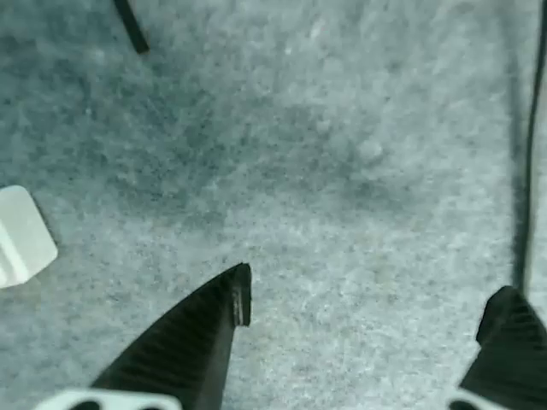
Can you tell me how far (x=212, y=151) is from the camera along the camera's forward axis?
125 mm

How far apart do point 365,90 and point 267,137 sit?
0.110ft

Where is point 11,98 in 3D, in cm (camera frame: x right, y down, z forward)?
(-8.4, -3.3, 12.0)

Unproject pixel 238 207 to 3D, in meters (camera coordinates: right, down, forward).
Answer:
(-0.015, 0.001, 0.132)

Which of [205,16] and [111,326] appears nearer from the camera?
[205,16]

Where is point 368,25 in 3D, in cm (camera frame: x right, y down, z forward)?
(2.5, -5.3, 11.3)

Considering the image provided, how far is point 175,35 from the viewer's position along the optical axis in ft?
0.374

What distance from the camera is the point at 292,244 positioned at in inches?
5.42

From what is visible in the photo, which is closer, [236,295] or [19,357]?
[236,295]

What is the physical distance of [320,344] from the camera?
153 millimetres

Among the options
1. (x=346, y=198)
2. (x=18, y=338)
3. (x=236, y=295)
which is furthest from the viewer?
(x=18, y=338)

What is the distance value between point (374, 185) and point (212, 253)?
0.203ft

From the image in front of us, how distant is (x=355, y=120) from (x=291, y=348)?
0.300ft

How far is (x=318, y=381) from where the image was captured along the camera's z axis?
0.160 m

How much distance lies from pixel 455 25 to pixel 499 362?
9.2 cm

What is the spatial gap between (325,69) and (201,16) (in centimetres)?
3.9

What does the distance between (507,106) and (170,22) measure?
106 millimetres

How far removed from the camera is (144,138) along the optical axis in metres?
0.124

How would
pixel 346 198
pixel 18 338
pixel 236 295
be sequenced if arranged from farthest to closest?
pixel 18 338, pixel 346 198, pixel 236 295

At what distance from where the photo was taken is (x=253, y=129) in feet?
0.403

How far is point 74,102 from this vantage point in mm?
120

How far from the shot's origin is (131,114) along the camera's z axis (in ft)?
0.398
